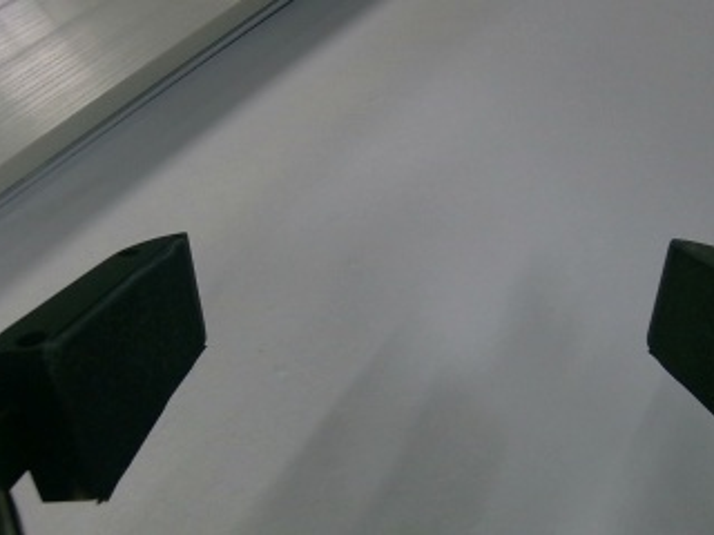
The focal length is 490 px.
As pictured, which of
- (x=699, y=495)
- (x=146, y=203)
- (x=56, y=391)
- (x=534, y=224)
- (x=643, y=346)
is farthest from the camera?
(x=146, y=203)

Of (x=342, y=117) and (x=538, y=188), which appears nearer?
(x=538, y=188)

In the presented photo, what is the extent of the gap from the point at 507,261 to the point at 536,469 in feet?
0.210

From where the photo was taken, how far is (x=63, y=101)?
0.705 feet

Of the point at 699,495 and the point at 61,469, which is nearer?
the point at 61,469

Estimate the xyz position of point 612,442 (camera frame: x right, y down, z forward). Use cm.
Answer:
(6.7, 4.6, 12.2)

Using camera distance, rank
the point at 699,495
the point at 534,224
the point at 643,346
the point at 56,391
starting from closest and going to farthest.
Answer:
the point at 56,391 < the point at 699,495 < the point at 643,346 < the point at 534,224

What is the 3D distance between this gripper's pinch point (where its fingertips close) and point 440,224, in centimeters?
6.1

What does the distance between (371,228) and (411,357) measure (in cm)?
5.1

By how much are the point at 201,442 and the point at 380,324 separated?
2.42 inches

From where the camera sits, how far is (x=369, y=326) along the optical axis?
15.2 centimetres

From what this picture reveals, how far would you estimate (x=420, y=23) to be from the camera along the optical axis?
23.2 cm

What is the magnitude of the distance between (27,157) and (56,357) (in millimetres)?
177

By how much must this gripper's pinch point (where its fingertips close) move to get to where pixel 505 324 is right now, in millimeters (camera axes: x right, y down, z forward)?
(27, 15, 34)

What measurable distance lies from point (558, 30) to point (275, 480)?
0.715 feet

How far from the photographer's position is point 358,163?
18.9 cm

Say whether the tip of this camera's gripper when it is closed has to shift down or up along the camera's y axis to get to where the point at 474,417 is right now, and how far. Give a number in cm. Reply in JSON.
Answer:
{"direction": "down", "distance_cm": 4.0}

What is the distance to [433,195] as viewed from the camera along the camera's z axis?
0.175 meters

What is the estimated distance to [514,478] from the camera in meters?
0.122

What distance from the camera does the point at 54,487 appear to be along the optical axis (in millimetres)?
68

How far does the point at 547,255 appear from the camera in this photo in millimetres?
155

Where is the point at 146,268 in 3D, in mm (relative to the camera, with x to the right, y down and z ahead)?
(-34, 0, 81)

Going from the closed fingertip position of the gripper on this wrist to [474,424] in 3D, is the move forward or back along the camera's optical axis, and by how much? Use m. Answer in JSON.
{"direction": "forward", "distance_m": 0.020}

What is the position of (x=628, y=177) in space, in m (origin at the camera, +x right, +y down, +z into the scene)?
(0.097, -0.032, 0.166)

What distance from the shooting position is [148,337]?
0.080 m

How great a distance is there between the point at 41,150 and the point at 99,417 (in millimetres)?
177

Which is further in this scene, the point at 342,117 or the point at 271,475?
the point at 342,117
